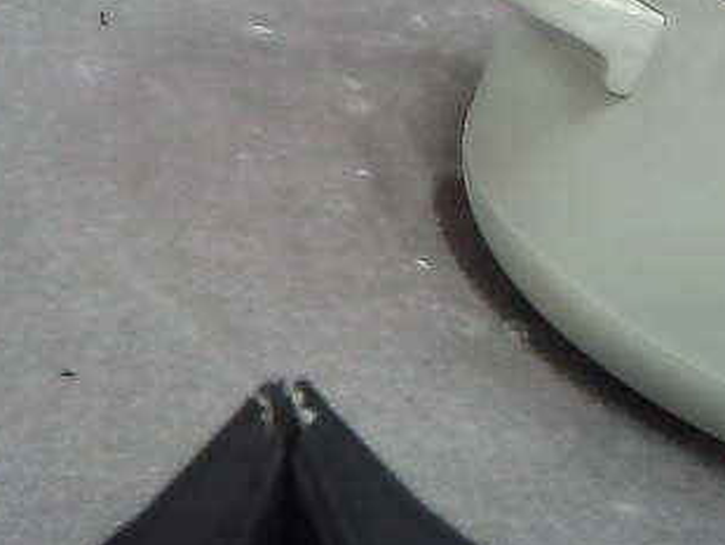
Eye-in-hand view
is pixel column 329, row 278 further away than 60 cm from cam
nope

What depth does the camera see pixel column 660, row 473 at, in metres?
0.326 m

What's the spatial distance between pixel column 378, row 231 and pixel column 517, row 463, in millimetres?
115 mm

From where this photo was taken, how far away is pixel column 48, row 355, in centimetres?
30.4 cm

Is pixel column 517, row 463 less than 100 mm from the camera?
nope

